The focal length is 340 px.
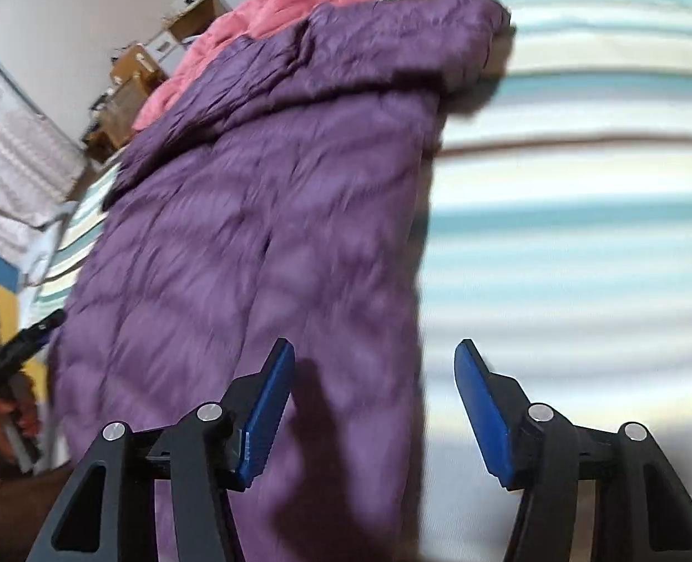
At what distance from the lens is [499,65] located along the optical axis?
0.192 meters

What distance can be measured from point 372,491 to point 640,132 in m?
0.215

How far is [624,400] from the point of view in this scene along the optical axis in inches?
3.41

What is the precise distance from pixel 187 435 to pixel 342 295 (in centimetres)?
8.5

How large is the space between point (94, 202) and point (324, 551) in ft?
2.817

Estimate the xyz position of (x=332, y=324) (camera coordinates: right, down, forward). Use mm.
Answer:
(-5, 17, 135)

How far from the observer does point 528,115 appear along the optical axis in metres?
0.160

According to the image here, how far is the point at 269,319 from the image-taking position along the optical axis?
147mm

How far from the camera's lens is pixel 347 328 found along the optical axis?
0.132 meters

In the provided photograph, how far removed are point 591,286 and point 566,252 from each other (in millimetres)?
19

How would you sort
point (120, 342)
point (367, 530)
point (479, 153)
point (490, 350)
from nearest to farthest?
1. point (367, 530)
2. point (490, 350)
3. point (479, 153)
4. point (120, 342)

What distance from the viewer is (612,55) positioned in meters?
0.152

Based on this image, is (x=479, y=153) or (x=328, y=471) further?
(x=479, y=153)

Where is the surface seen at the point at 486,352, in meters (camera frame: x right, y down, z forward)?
(0.054, 0.028, 0.122)

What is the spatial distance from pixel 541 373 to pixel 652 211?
9.2 cm

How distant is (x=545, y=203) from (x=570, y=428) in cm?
10.8

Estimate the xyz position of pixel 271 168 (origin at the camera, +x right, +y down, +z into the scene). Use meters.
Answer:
(-0.049, -0.071, 0.209)

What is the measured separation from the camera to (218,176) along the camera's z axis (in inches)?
9.31

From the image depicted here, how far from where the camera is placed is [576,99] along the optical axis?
15.1 centimetres

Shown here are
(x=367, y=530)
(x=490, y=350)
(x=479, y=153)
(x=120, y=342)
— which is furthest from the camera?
(x=120, y=342)

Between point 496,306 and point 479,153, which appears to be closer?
point 496,306

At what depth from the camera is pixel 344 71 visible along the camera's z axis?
0.703ft
